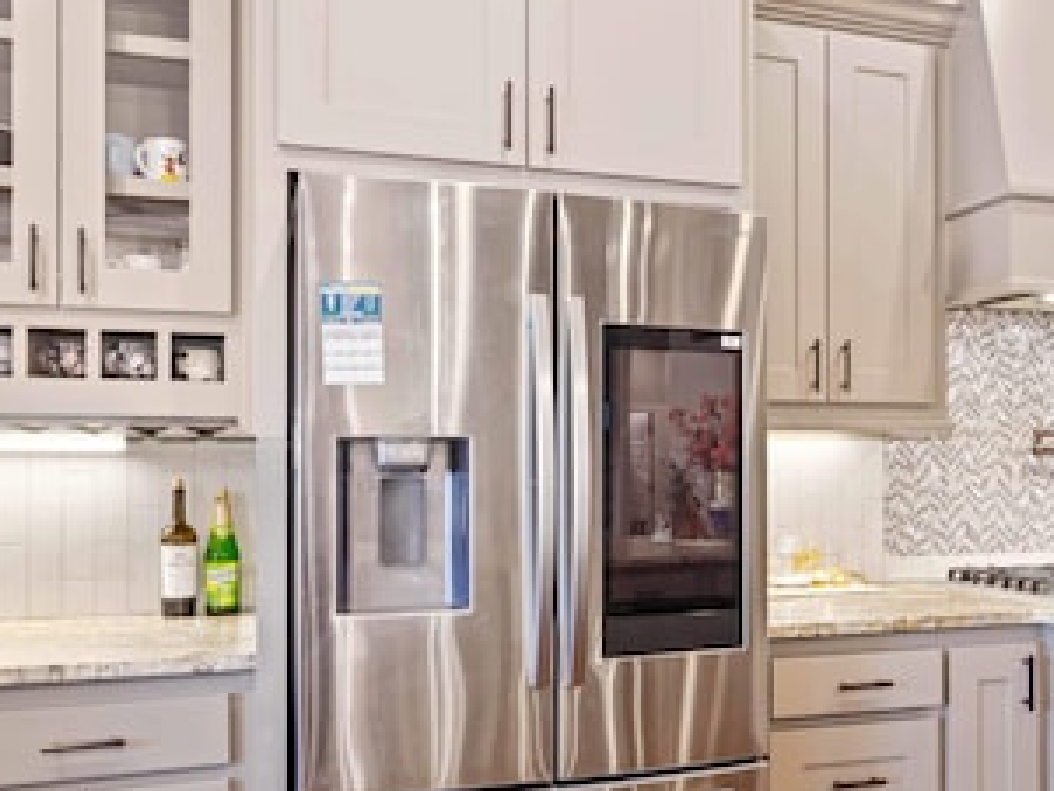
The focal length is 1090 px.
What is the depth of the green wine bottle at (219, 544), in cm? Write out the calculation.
Endpoints: (222, 490), (222, 616)
Real span ≈ 29.0 cm
Span in the image = 616 − 490 = 126 px
Distance from the camera = focal length × real span / span in the image = 1090 × 29.0 / 126 = 250.9 cm
